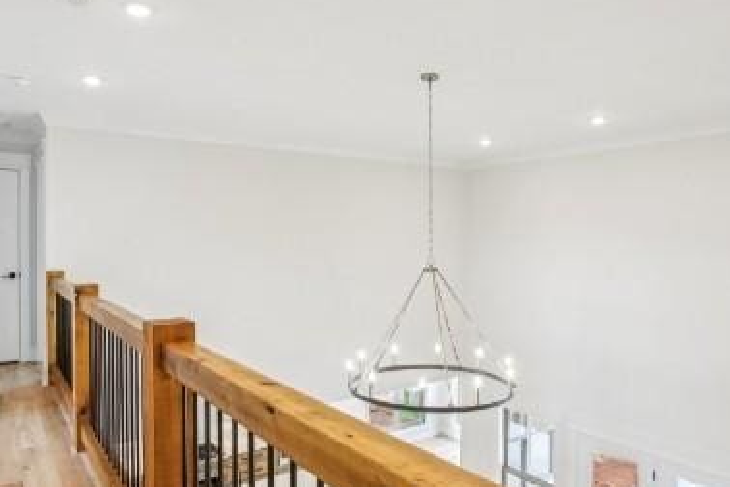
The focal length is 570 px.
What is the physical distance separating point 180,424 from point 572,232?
223 inches

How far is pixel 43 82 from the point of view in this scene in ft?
12.7

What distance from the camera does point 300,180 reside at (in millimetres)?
6343

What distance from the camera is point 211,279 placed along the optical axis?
5.70 m

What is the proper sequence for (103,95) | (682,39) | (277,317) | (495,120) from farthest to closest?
(277,317)
(495,120)
(103,95)
(682,39)

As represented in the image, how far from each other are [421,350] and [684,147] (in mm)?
3840

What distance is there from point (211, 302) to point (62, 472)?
2.92 meters

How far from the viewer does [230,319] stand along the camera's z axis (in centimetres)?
584

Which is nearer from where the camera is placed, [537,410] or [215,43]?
[215,43]

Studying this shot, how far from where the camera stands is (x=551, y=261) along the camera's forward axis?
6755mm

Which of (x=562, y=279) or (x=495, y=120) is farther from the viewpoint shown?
(x=562, y=279)

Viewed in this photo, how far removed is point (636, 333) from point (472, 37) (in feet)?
13.4

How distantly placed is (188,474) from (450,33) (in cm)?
246

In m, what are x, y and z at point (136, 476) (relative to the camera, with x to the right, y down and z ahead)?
(-0.87, 0.89, 2.11)

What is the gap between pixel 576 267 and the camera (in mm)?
6479

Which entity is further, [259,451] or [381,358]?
[381,358]

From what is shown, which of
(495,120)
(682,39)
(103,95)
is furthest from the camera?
(495,120)

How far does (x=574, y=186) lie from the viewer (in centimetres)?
649

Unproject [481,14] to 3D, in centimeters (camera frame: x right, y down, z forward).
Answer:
(56, -111, 278)

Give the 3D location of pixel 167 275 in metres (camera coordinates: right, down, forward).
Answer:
(-1.92, 0.31, 5.40)

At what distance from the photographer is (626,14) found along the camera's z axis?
9.14ft

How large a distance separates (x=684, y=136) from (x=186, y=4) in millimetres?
4746

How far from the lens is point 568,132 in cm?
563
